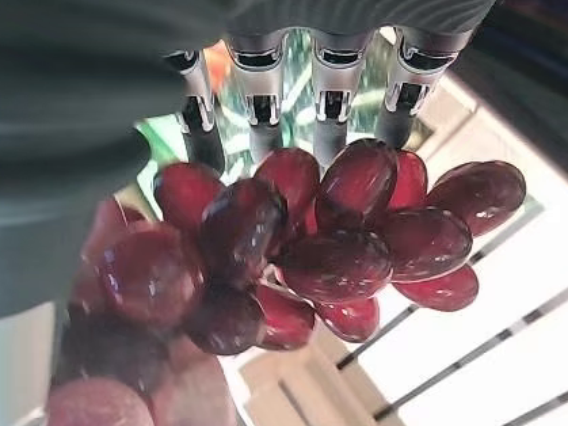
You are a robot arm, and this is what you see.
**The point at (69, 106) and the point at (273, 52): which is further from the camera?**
The point at (273, 52), I'd say.

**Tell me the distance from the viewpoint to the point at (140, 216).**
I'd say 143 mm.

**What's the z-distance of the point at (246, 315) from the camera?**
113 mm, roughly.

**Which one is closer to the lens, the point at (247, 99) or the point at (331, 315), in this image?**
The point at (331, 315), I think.

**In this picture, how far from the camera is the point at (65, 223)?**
The camera is 62 mm from the point at (65, 223).

